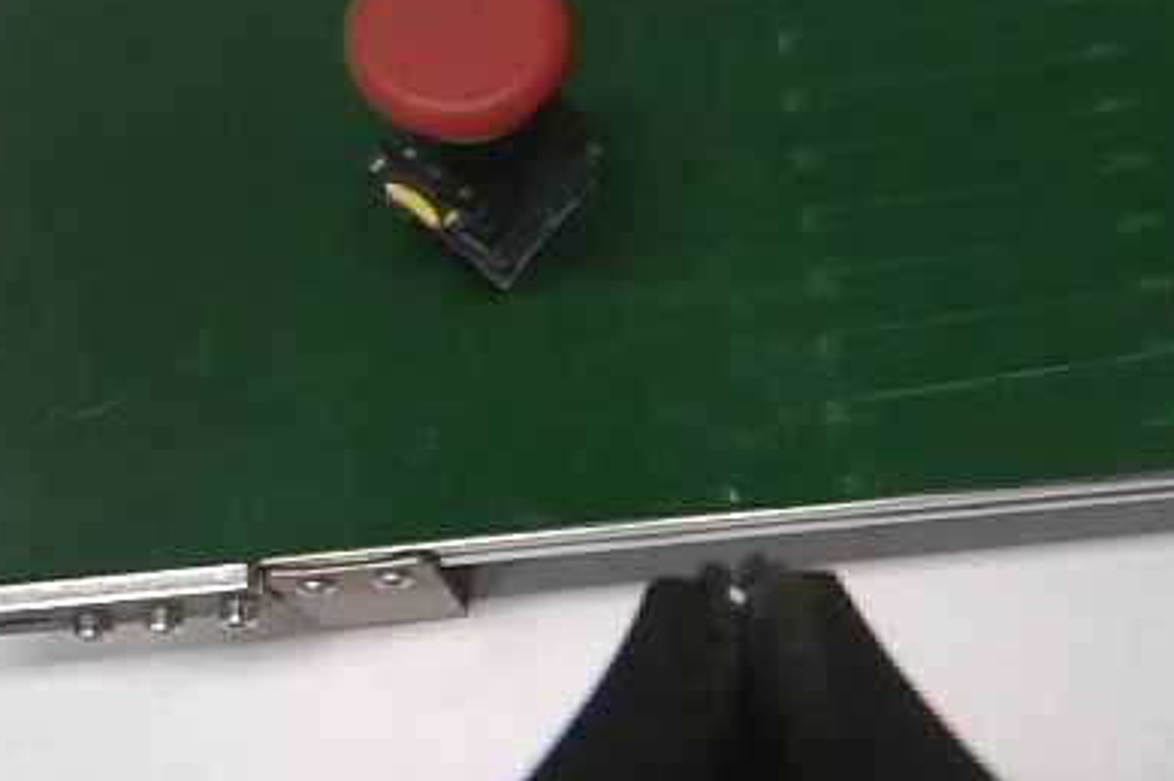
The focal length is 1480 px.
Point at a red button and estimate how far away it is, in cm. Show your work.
Position in the image: (460, 22)
Opposite edges: (345, 39), (568, 39)
Apparent size = 568 - 345 = 223 px
Physical size ≈ 3.8 cm
Distance = focal length · physical size / apparent size = 1480 · 3.8 / 223 = 25.2 cm
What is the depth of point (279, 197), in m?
0.324
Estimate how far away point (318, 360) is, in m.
0.312
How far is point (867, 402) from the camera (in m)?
0.314
